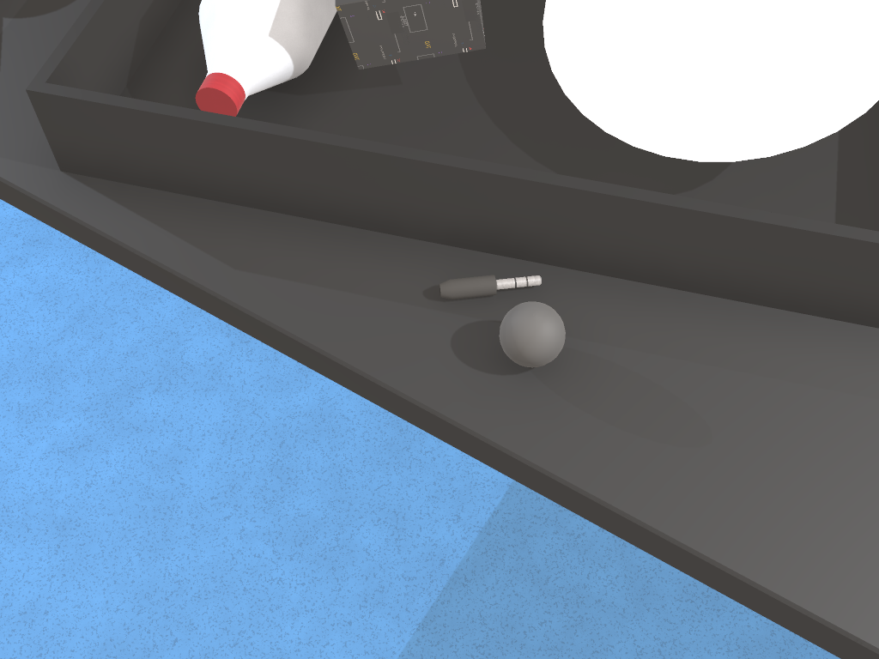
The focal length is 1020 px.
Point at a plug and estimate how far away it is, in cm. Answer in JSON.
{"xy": [482, 286], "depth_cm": 65.2}
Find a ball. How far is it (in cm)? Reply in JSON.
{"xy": [532, 334], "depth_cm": 60.0}
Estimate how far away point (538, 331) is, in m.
0.60
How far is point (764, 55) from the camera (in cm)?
68.8
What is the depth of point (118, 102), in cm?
66.1
